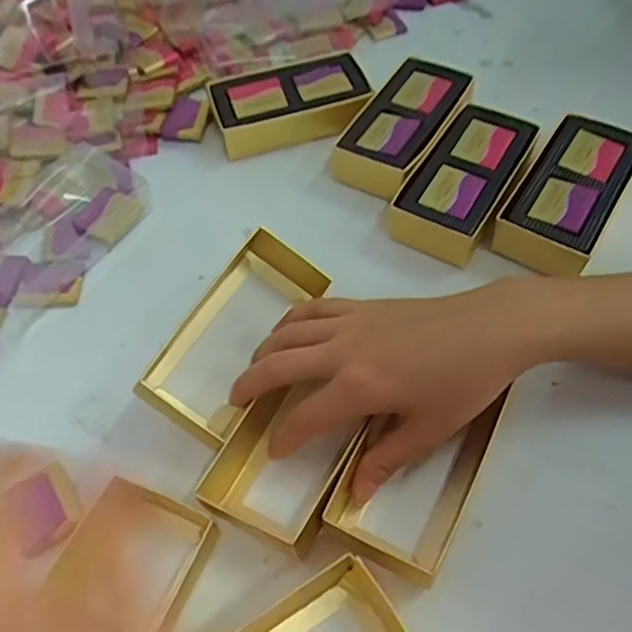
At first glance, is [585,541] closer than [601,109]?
Yes

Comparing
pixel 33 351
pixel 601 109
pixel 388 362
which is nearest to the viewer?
pixel 388 362

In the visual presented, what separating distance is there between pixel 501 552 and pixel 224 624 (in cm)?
13.7

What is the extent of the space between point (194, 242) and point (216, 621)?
0.698 ft

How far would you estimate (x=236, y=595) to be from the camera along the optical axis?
294 mm

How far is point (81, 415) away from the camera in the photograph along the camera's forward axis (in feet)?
1.15

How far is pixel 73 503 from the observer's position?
314 mm

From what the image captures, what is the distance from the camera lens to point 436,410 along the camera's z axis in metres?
0.29

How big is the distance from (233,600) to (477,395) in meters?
0.15

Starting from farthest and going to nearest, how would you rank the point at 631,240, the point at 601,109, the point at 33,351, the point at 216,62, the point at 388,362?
the point at 601,109, the point at 631,240, the point at 216,62, the point at 33,351, the point at 388,362

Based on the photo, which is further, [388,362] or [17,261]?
[17,261]

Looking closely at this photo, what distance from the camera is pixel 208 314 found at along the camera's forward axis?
35.7 cm

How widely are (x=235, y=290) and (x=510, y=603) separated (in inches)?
8.65

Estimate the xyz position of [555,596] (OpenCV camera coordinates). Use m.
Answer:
(0.113, 0.132, 0.292)

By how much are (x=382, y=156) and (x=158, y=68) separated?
213 millimetres

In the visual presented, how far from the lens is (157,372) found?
1.096 feet

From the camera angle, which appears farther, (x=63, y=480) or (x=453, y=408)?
(x=63, y=480)

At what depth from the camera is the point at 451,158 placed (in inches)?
15.70

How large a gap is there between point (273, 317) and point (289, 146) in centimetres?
14.6

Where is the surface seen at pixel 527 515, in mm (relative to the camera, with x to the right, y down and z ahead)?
(106, 100, 308)

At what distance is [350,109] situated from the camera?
0.45 metres

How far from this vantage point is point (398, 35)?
0.54m

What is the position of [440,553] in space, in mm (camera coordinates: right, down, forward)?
(61, 116, 301)
